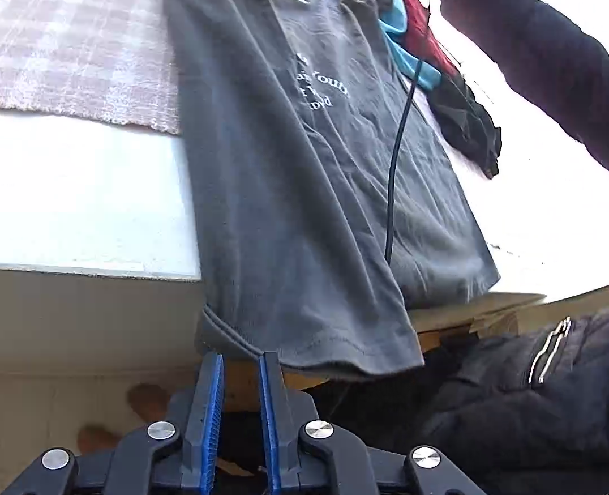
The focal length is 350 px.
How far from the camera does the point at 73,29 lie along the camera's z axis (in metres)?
0.152

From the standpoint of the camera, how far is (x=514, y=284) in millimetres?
477

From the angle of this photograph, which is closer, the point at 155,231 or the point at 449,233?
the point at 155,231

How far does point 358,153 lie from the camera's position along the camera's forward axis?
27.5cm

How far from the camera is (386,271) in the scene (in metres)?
0.216

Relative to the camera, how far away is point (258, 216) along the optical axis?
7.10 inches

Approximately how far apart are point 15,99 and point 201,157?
0.348ft

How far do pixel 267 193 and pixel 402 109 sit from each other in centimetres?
28.4

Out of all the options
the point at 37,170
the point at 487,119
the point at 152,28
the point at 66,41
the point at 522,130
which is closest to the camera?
the point at 37,170

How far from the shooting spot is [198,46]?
0.205 meters

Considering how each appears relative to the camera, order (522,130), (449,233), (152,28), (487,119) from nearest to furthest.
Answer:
(152,28), (449,233), (487,119), (522,130)

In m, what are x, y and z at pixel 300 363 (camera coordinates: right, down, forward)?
(-0.001, 0.055, 0.161)

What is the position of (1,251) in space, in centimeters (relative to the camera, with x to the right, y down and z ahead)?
(-11.5, -0.1, 9.6)

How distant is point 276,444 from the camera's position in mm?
70

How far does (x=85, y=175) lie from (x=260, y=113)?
0.113m

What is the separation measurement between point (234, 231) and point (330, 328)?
6.9 centimetres

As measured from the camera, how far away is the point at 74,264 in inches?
4.55

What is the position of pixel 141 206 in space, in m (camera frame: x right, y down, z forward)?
(-0.073, -0.020, 0.145)

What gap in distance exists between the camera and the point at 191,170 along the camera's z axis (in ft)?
0.540

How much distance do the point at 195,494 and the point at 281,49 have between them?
1.005ft

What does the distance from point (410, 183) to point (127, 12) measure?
278 mm

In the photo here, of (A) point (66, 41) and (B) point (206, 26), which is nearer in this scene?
(A) point (66, 41)

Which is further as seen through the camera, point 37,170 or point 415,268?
point 415,268
